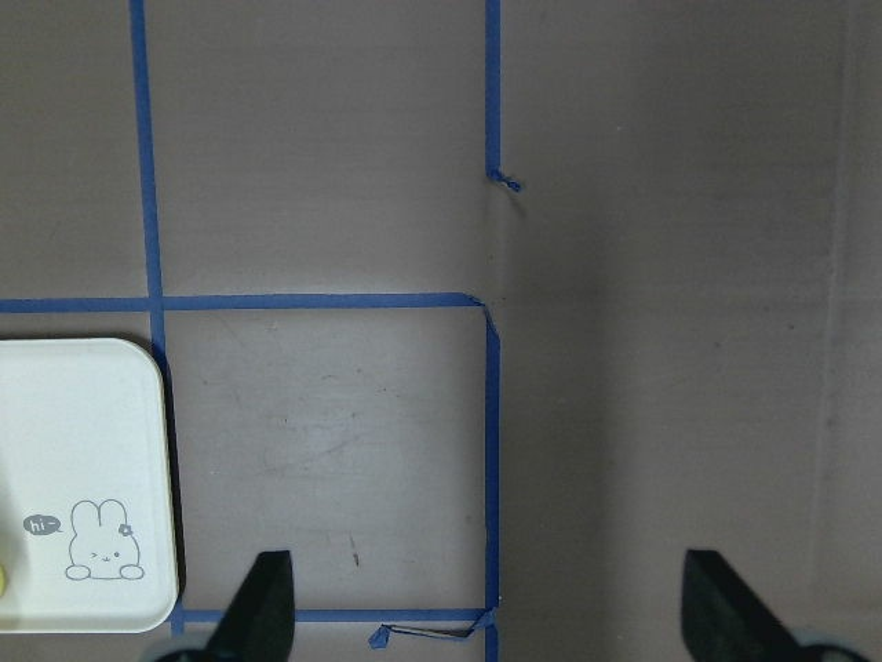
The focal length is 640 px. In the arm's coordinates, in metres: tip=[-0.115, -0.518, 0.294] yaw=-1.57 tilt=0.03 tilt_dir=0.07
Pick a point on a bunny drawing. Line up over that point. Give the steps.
Bunny drawing: at (105, 552)
Spot straight below the gripper: (466, 379)
Gap right in the picture ~ -0.273 m
Gap up in the picture ~ -0.127 m
Picture right, in the arm's axes = (cos(yaw), sin(yaw)) = (cos(-1.57), sin(-1.57)) = (0.001, -1.000)
Picture up, in the arm's axes = (-sin(yaw), cos(yaw)) = (1.000, 0.001)
Move = gap right * picture right + gap up * picture up = -0.273 * (0.001, -1.000) + (-0.127) * (1.000, 0.001) = (-0.127, 0.273) m
Goal = tip + move = (-0.115, -0.518) + (-0.127, 0.273) = (-0.242, -0.245) m
Length of the move = sqrt((-0.127)**2 + 0.273**2) = 0.301 m
Lined up already (within 0.02 m)? 0.301 >= 0.02, so no
